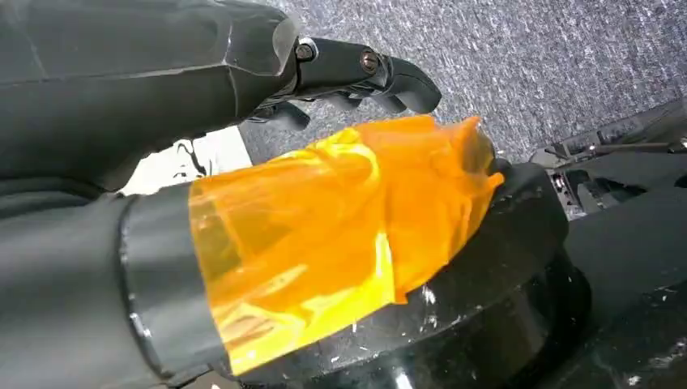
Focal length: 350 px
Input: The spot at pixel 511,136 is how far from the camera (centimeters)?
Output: about 45cm
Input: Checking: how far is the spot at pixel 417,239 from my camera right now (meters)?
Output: about 0.06m
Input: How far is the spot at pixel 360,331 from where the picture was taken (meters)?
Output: about 0.06m
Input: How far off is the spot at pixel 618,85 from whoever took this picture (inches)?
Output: about 15in
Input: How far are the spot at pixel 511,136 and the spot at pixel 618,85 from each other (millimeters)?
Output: about 121mm
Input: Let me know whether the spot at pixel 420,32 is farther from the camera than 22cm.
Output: yes
